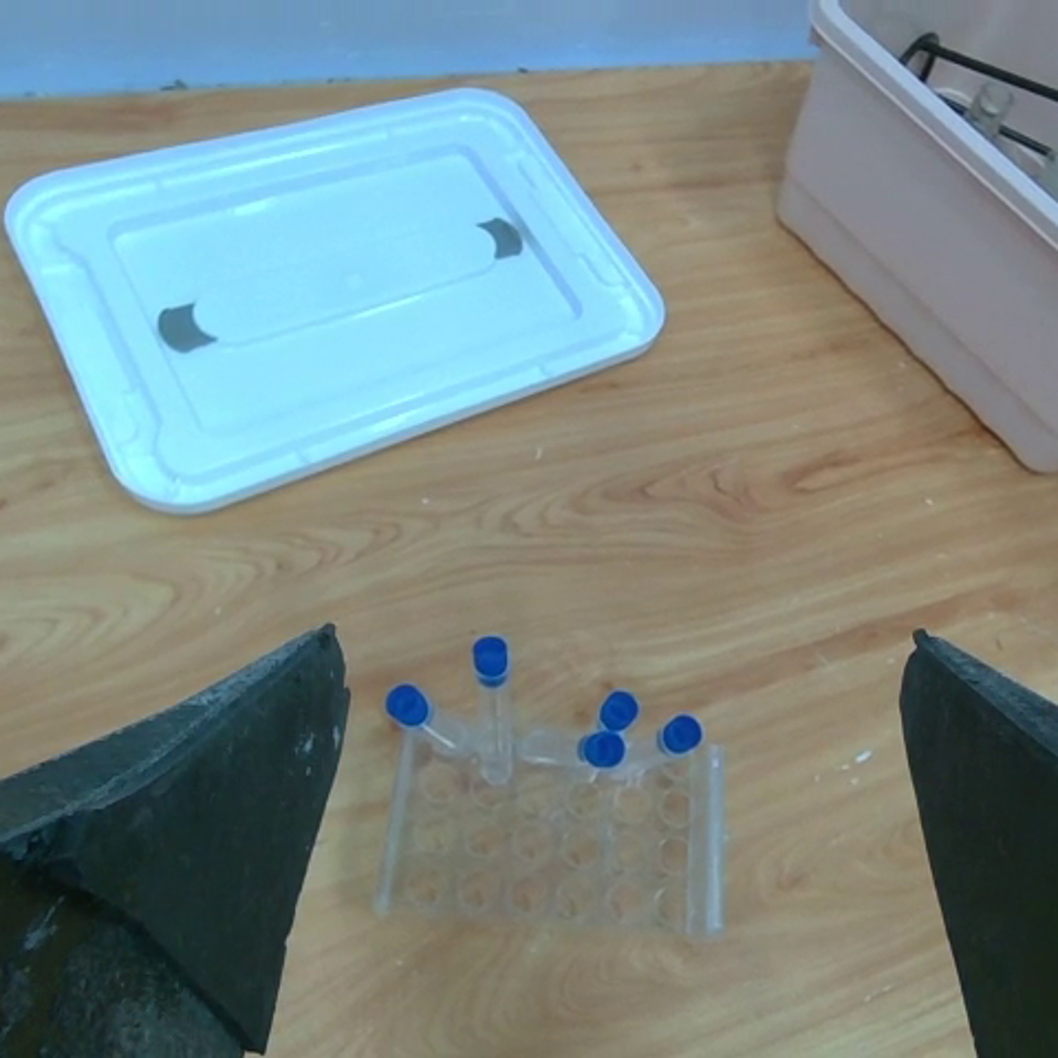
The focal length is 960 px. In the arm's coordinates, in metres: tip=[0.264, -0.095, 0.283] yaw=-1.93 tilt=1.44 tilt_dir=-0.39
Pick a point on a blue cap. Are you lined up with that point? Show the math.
Blue cap: at (490, 649)
Going straight down, the gripper lands at: (492, 931)
Error right in the image ≈ -0.014 m
Error up in the image ≈ 0.083 m
Image right, in the arm's axes = (cos(yaw), sin(yaw)) = (cos(-1.93), sin(-1.93)) = (-0.352, -0.936)
Image up, in the arm's axes = (-sin(yaw), cos(yaw)) = (0.936, -0.352)
Move = error right × image right + error up × image up = -0.014 × (-0.352, -0.936) + 0.083 × (0.936, -0.352) = (0.083, -0.016) m
New position = tip + move = (0.264, -0.095) + (0.083, -0.016) = (0.347, -0.111) m
Distance to move = √(0.083² + (-0.016)²) = 0.085 m
Lined up (within 0.02 m)? 0.085 ≥ 0.02, so no
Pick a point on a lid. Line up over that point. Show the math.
Lid: at (340, 276)
Going straight down, the gripper lands at: (492, 931)
Error right in the image ≈ -0.109 m
Error up in the image ≈ 0.327 m
Image right, in the arm's axes = (cos(yaw), sin(yaw)) = (cos(-1.93), sin(-1.93)) = (-0.352, -0.936)
Image up, in the arm's axes = (-sin(yaw), cos(yaw)) = (0.936, -0.352)
Move = error right × image right + error up × image up = -0.109 × (-0.352, -0.936) + 0.327 × (0.936, -0.352) = (0.344, -0.013) m
New position = tip + move = (0.264, -0.095) + (0.344, -0.013) = (0.608, -0.108) m
Distance to move = √(0.344² + (-0.013)²) = 0.344 m
Lined up to begin with (within 0.02 m)? 0.344 ≥ 0.02, so no
